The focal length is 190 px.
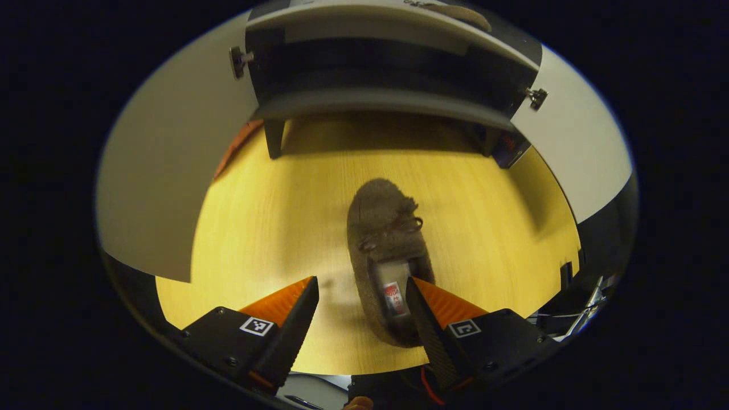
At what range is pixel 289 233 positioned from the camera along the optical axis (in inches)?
8.69

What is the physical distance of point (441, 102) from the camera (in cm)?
18.4

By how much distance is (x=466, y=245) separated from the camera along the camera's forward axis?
0.216 meters

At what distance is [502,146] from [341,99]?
306 mm

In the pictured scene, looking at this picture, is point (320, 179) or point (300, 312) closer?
point (300, 312)

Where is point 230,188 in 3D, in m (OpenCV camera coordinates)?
(-0.223, -0.038, 0.246)

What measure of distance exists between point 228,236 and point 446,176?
1.154 ft

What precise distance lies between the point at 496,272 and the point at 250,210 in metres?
0.373

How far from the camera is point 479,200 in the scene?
0.249 m

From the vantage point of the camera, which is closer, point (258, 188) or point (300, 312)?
point (300, 312)

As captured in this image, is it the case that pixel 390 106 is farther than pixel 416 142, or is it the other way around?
pixel 416 142

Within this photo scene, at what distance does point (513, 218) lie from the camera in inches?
9.22

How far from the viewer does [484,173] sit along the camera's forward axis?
274 millimetres

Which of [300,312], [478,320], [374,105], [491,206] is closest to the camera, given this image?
[478,320]

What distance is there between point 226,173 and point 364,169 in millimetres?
254

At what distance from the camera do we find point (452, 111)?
18.2 cm

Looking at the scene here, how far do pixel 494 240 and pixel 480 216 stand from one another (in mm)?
47

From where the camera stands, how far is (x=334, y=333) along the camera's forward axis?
6.43 inches

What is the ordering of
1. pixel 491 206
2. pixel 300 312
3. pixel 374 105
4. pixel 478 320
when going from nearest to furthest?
pixel 478 320 → pixel 300 312 → pixel 374 105 → pixel 491 206

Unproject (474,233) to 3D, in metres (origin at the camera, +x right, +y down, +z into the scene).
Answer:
(0.159, 0.041, 0.224)

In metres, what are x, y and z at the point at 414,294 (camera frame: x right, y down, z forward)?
(0.040, 0.076, 0.122)

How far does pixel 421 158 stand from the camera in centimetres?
28.2
